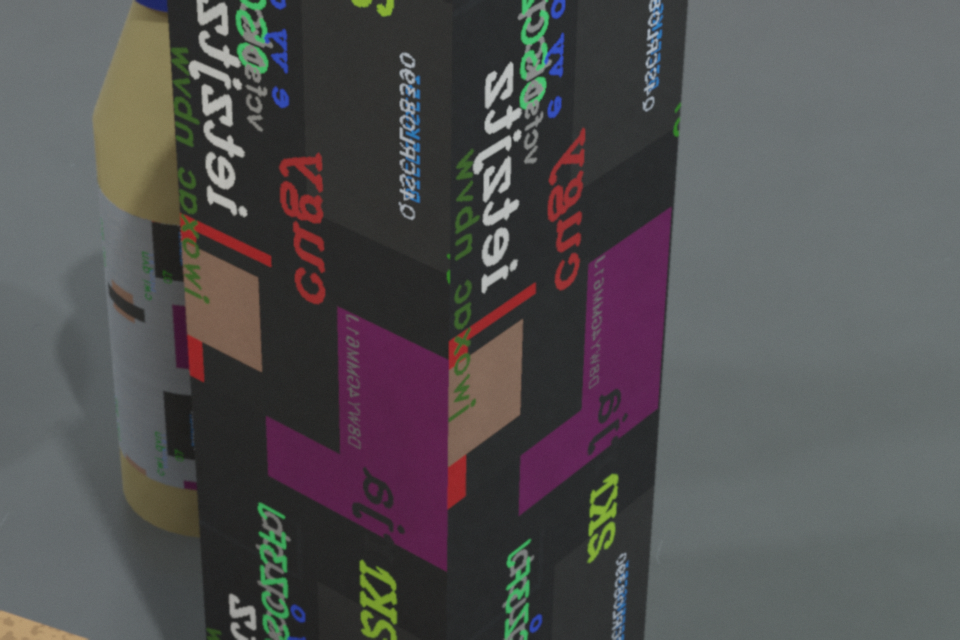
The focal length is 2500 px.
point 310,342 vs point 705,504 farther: point 705,504
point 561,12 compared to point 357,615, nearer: point 561,12
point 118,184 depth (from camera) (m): 0.575
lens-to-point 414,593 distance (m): 0.492
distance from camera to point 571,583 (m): 0.526
